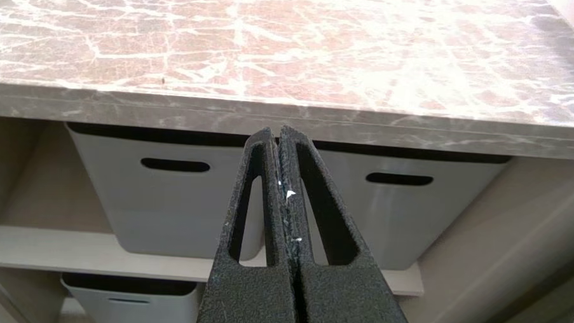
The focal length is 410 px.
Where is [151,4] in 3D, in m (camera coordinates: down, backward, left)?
(-0.151, -0.378, 0.130)

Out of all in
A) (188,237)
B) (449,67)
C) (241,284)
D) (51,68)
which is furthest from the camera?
(188,237)

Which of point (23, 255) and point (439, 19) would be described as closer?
point (439, 19)

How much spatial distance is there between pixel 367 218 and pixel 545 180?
207mm

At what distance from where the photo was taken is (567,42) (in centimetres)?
42.5

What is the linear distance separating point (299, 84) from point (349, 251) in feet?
0.813

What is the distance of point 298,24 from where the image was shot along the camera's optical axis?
385mm

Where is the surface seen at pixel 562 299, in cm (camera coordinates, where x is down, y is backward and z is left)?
(14.2, -45.4, -28.1)

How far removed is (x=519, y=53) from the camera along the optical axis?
40.1cm

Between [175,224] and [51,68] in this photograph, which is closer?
[51,68]

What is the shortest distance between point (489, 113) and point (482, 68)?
6.0 cm

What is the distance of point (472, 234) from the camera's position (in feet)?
1.904

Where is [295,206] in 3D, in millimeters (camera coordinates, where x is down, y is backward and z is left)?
(11, -100, -2)

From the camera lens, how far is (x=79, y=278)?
746 mm

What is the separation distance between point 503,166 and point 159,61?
0.393 metres

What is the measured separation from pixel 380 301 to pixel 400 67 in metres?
0.312

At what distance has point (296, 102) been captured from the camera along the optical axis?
1.025 ft

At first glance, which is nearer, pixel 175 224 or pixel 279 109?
pixel 279 109

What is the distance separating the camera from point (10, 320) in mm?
744

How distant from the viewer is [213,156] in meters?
0.452

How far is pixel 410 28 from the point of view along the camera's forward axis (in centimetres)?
40.7

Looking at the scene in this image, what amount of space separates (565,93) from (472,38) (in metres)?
0.092

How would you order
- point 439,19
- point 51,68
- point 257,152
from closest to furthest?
point 257,152 → point 51,68 → point 439,19
